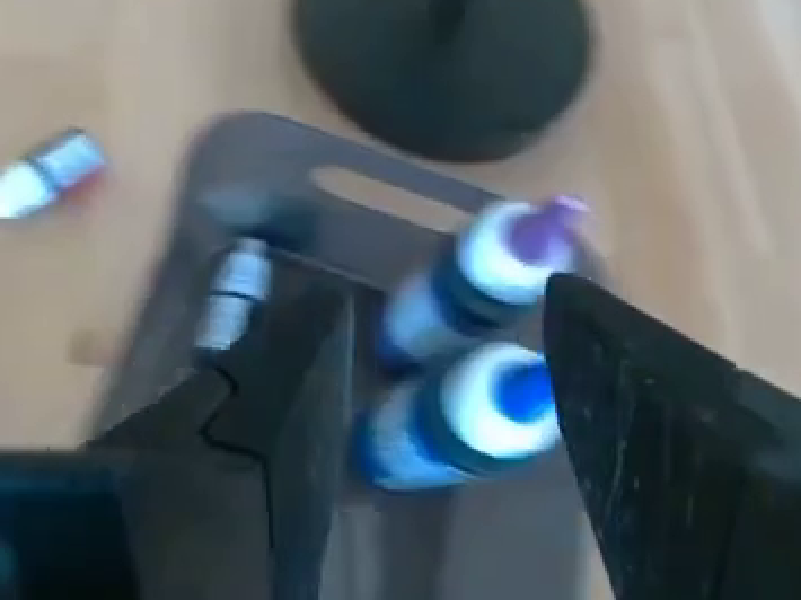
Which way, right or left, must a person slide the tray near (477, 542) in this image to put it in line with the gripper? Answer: Left
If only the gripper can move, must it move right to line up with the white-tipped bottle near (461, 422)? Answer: Yes
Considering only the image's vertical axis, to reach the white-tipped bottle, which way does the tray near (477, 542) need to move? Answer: Up
